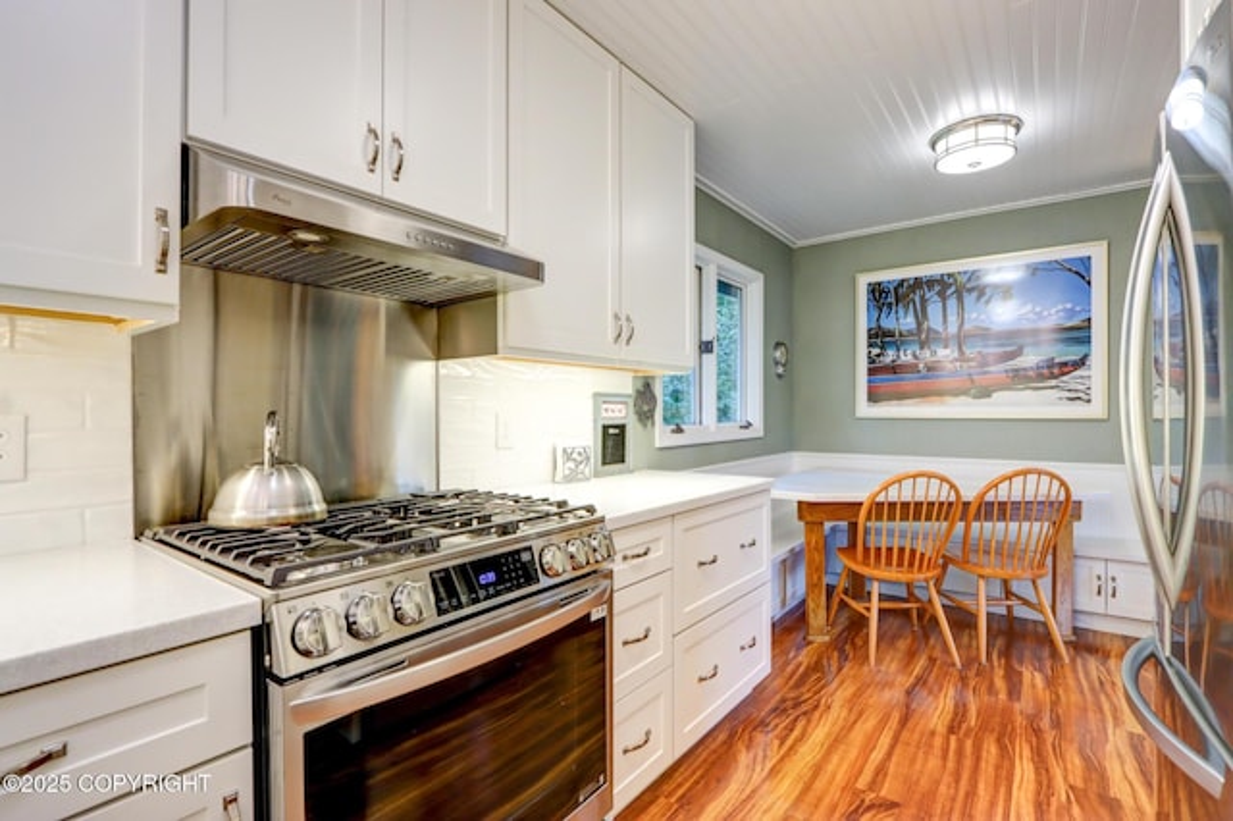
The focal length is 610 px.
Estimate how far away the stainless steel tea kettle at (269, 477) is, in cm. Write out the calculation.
Edges: (209, 508), (327, 507)
Actual span ≈ 26.5 cm
Span in the image = √((327 - 209)² + (508 - 507)²) = 118 px
Depth = focal length × actual span / span in the image = 610 × 26.5 / 118 = 137.0 cm
